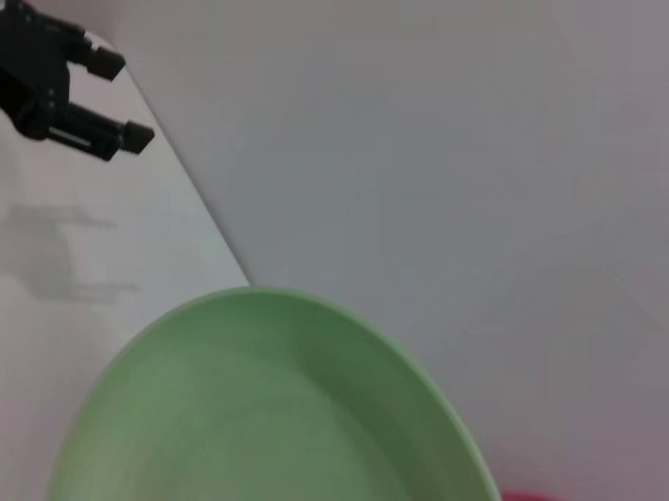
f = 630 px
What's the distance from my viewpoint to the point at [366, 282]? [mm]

540 millimeters

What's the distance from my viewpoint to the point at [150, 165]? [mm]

666 millimeters

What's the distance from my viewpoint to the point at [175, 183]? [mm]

674 millimeters

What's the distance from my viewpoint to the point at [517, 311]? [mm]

452 millimeters

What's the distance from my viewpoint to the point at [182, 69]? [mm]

704 millimeters

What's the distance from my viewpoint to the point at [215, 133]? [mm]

670 millimeters

